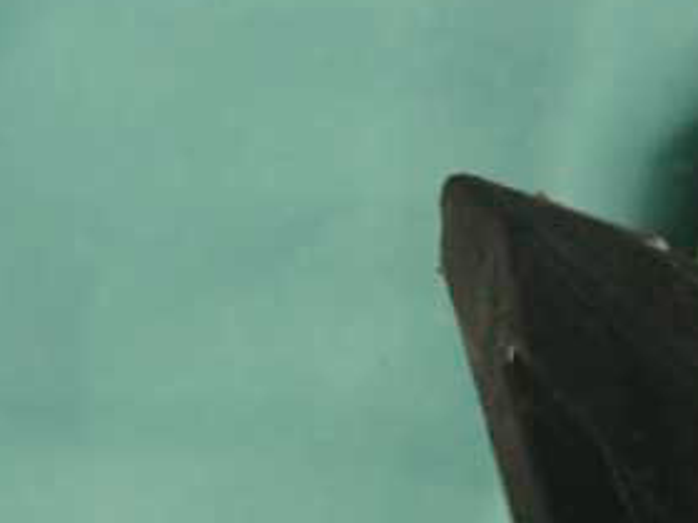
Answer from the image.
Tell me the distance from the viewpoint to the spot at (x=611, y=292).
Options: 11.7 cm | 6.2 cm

11.7 cm

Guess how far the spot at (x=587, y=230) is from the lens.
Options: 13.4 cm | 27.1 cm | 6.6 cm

13.4 cm

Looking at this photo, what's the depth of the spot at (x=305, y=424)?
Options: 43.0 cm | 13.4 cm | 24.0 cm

43.0 cm

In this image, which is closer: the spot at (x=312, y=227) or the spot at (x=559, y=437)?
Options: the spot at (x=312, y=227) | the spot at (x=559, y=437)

the spot at (x=559, y=437)

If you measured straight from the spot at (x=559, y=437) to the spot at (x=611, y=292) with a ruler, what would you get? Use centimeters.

2.0 cm

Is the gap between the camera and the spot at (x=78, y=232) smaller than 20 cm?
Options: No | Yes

No

